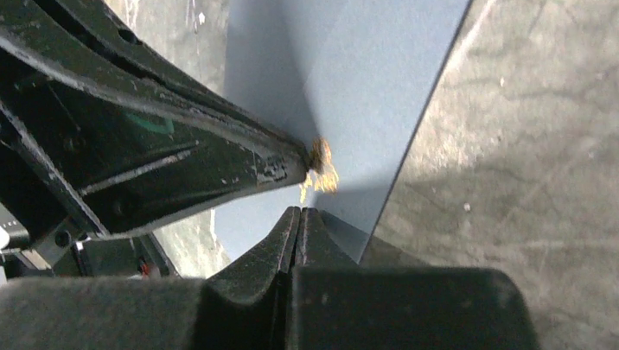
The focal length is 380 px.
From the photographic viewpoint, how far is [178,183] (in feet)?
0.48

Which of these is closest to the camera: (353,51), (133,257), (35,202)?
(353,51)

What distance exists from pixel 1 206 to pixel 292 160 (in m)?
0.10

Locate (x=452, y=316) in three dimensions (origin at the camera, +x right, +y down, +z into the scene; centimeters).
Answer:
(1.2, 1.2, 3.2)

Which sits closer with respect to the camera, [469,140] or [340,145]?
[469,140]

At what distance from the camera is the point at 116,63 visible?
0.13 meters

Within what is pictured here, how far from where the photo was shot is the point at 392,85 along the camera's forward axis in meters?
0.10

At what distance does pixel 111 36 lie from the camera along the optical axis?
0.13m

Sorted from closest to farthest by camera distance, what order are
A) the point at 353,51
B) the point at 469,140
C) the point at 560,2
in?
the point at 560,2
the point at 469,140
the point at 353,51

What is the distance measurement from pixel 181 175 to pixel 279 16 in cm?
7.0

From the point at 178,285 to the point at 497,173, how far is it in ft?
0.26

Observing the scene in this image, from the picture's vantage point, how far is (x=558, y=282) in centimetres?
8.2

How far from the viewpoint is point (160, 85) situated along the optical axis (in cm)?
12.9

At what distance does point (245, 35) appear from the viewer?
0.539ft

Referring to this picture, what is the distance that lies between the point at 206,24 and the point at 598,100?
17.8cm

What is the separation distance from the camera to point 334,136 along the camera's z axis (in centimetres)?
13.1

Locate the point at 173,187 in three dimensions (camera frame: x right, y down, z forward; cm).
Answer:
(-5.3, 0.5, 14.6)

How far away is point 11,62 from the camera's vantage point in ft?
0.38

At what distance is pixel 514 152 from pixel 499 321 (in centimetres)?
6.3

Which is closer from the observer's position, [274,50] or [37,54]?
[37,54]

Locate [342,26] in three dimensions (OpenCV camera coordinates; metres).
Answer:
(0.010, -0.046, 0.115)

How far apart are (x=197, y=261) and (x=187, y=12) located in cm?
19.9

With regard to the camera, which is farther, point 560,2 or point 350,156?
point 350,156
